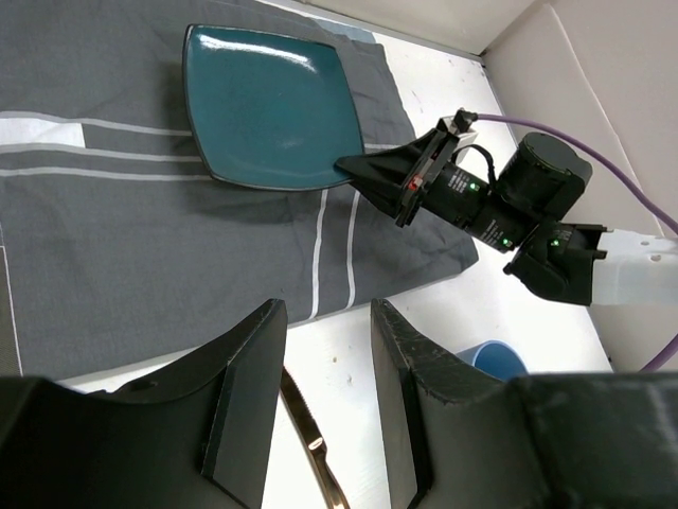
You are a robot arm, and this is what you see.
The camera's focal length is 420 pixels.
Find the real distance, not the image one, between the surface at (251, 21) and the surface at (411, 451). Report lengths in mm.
Approx. 566 mm.
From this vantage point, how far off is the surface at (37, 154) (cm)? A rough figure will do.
Approx. 33 cm.
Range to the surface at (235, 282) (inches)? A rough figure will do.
Approx. 16 in.
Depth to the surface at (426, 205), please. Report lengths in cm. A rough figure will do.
Approx. 44 cm.
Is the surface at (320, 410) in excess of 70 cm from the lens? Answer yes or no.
No.
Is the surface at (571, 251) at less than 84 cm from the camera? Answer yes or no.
Yes.
